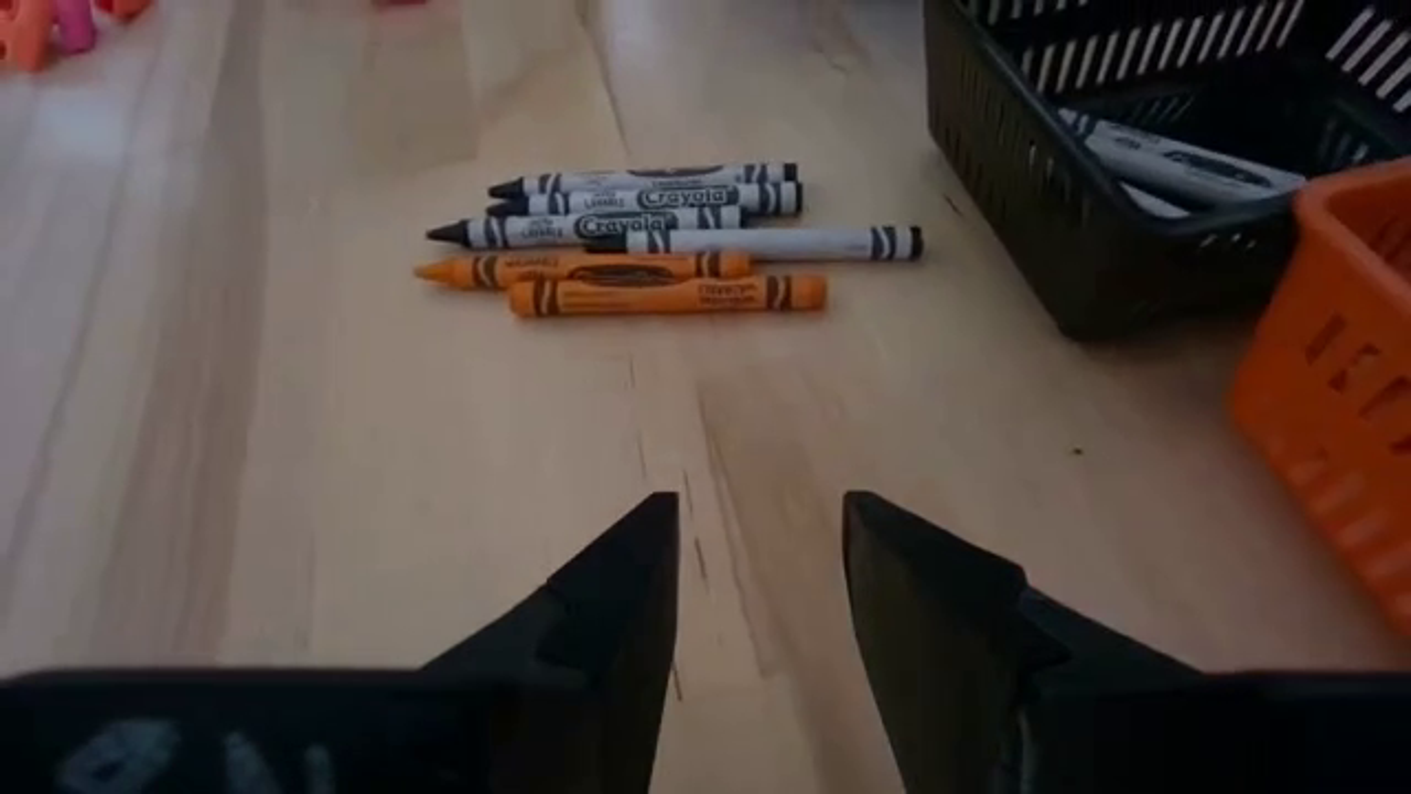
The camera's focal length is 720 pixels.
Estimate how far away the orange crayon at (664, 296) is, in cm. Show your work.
True size: about 8.2 cm
Edge pixels: (510, 299), (825, 293)
Apparent size = sqrt((825 - 510)^2 + (299 - 293)^2) = 315 px
Distance from the camera = focal length * true size / apparent size = 720 * 8.2 / 315 = 18.7 cm
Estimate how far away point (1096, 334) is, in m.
0.167
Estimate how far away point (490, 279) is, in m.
0.194
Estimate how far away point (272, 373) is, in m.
0.187
